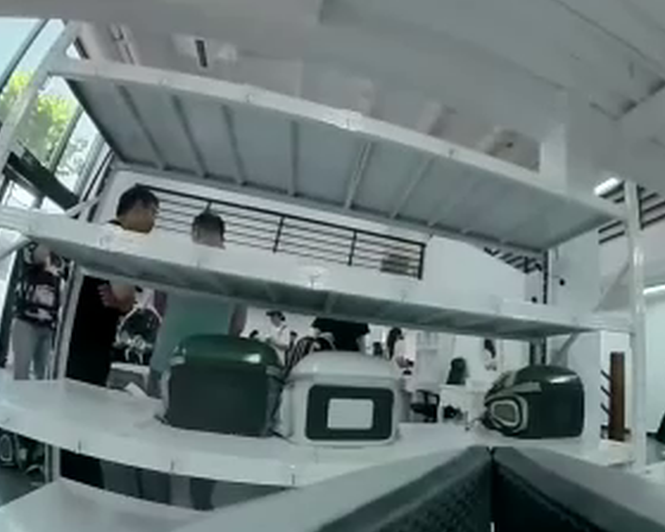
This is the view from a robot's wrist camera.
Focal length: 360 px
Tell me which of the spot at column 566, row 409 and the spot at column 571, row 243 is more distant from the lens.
The spot at column 571, row 243 is further away.

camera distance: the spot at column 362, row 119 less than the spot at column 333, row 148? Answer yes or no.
yes

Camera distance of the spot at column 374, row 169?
Maybe 117.4cm.

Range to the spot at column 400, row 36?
Looks like 169.5cm.

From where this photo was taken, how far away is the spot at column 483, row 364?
That's 426.4cm.

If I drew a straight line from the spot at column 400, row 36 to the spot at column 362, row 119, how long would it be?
Around 111.8cm, point to point.

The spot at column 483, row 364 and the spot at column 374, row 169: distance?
About 390.2cm.

